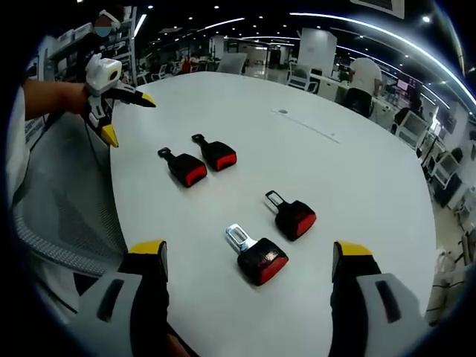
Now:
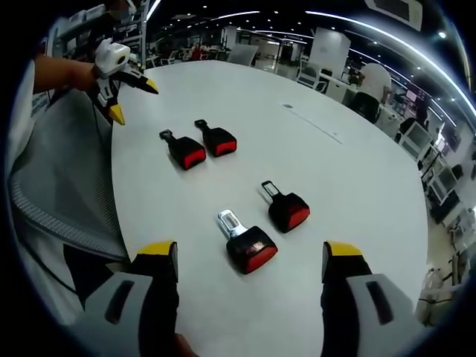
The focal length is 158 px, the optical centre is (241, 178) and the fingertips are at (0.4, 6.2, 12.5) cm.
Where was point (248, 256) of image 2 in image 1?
[260, 268]
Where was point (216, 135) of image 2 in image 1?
[214, 149]
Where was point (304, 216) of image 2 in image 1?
[311, 222]
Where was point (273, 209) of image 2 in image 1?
[279, 219]
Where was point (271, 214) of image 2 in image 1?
[278, 224]
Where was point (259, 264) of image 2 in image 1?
[271, 274]
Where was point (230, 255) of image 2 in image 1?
[242, 268]
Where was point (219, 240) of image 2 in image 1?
[229, 255]
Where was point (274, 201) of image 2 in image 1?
[280, 211]
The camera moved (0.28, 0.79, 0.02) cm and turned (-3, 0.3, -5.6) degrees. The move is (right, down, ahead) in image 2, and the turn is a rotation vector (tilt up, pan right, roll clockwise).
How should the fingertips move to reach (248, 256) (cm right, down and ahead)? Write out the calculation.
Match in image 1: (260, 268)
Lens distortion: too large to triangulate
Depth ≈ 16.7 cm
Right of the camera ≈ 0.8 cm
Down from the camera ≈ 9.0 cm
From the fingertips = (right, down, depth) - fingertips = (0.8, 9.0, 16.7) - (0.4, 6.2, 12.5) = (0.4, 2.8, 4.2) cm
If I closed now, would that point be between the fingertips? no
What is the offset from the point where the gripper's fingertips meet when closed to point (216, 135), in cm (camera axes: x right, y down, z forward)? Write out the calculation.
Match in image 1: (214, 149)
Lens distortion: small
Corrected for the turn = (214, 149) rotated by (3, -0.3, 5.6) degrees = (216, 138)
Parallax in y = 138 - 135 = 3 px, too small to triangulate
Depth ≈ 31.7 cm
Right of the camera ≈ -5.4 cm
Down from the camera ≈ -8.9 cm
From the fingertips = (right, down, depth) - fingertips = (-5.4, -8.9, 31.7) - (0.4, 6.2, 12.5) = (-5.8, -15.1, 19.2) cm
If I closed now, would that point be between the fingertips? no
